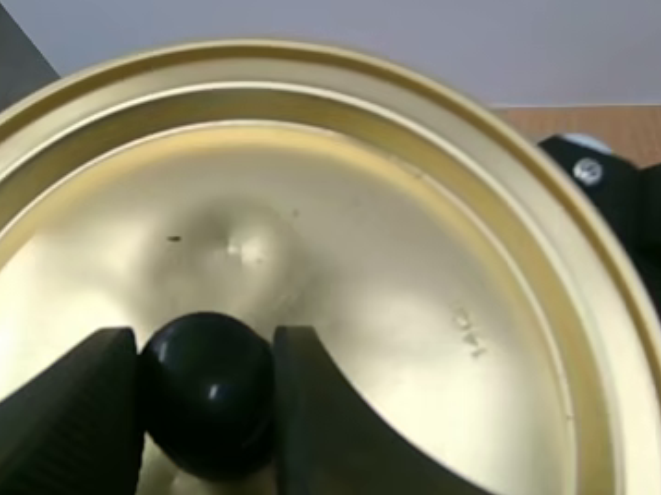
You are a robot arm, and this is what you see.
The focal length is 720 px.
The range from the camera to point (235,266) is 15.5cm.
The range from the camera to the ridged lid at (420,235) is 15.6cm.
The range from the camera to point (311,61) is 16.0cm.
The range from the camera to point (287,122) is 16.3cm.
